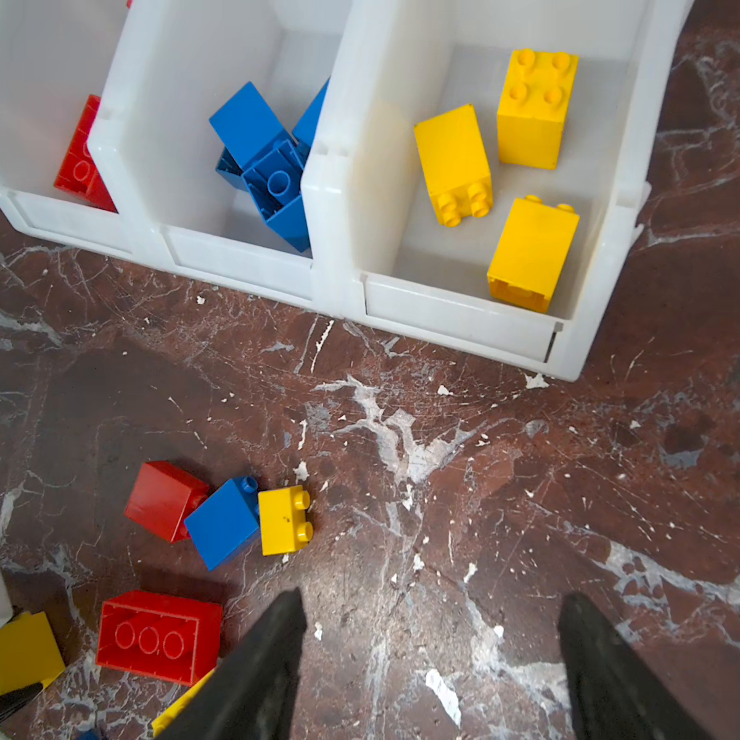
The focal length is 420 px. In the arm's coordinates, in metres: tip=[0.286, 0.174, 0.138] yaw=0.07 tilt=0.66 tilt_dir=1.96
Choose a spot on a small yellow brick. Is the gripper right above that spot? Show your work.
Small yellow brick: at (285, 519)
Where the gripper would land: (480, 513)
Offset right in the picture ≈ -0.104 m
Offset up in the picture ≈ -0.004 m
Picture right, in the arm's axes = (cos(yaw), sin(yaw)) = (cos(0.07), sin(0.07)) = (0.998, 0.070)
Picture up, in the arm's axes = (-sin(yaw), cos(yaw)) = (-0.070, 0.998)
Move = offset right · picture right + offset up · picture up = -0.104 · (0.998, 0.070) + (-0.004) · (-0.070, 0.998) = (-0.104, -0.011) m
New position = tip + move = (0.286, 0.174) + (-0.104, -0.011) = (0.182, 0.163) m
Distance to move = √((-0.104)² + (-0.011)²) = 0.105 m
Lined up (within 0.02 m)? 0.105 ≥ 0.02, so no
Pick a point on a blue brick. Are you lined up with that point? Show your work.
Blue brick: at (224, 522)
Where the gripper would land: (480, 513)
Offset right in the picture ≈ -0.141 m
Offset up in the picture ≈ -0.006 m
Picture right, in the arm's axes = (cos(yaw), sin(yaw)) = (cos(0.07), sin(0.07)) = (0.998, 0.070)
Picture up, in the arm's axes = (-sin(yaw), cos(yaw)) = (-0.070, 0.998)
Move = offset right · picture right + offset up · picture up = -0.141 · (0.998, 0.070) + (-0.006) · (-0.070, 0.998) = (-0.140, -0.016) m
New position = tip + move = (0.286, 0.174) + (-0.140, -0.016) = (0.146, 0.158) m
Distance to move = √((-0.140)² + (-0.016)²) = 0.141 m
Lined up (within 0.02 m)? 0.141 ≥ 0.02, so no
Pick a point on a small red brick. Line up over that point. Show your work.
Small red brick: at (166, 499)
Where the gripper would land: (480, 513)
Offset right in the picture ≈ -0.180 m
Offset up in the picture ≈ 0.005 m
Picture right, in the arm's axes = (cos(yaw), sin(yaw)) = (cos(0.07), sin(0.07)) = (0.998, 0.070)
Picture up, in the arm's axes = (-sin(yaw), cos(yaw)) = (-0.070, 0.998)
Move = offset right · picture right + offset up · picture up = -0.180 · (0.998, 0.070) + 0.005 · (-0.070, 0.998) = (-0.180, -0.008) m
New position = tip + move = (0.286, 0.174) + (-0.180, -0.008) = (0.106, 0.166) m
Distance to move = √((-0.180)² + (-0.008)²) = 0.180 m
Lined up before moving (within 0.02 m)? 0.180 ≥ 0.02, so no
